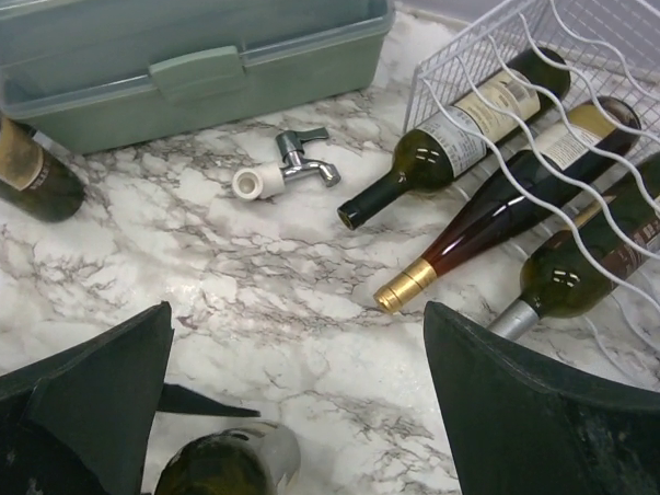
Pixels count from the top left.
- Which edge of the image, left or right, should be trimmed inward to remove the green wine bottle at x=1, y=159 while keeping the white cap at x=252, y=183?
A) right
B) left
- B
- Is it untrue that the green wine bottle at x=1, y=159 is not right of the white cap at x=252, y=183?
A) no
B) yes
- A
